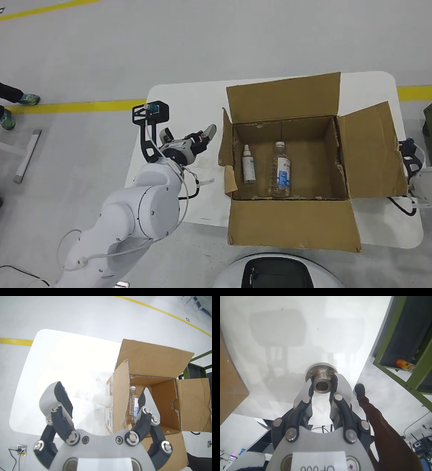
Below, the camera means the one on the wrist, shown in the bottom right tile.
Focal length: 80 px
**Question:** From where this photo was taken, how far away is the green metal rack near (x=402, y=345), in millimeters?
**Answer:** 569 millimeters

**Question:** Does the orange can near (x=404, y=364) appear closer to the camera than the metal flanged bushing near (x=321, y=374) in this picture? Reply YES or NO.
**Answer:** NO

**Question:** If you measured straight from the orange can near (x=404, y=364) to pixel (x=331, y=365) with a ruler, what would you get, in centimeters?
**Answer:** 80.4 centimeters

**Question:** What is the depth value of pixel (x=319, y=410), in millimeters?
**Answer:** 191 millimeters

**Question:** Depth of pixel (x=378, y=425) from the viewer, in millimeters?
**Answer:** 583 millimeters

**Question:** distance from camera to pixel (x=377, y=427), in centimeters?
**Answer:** 57.3 centimeters

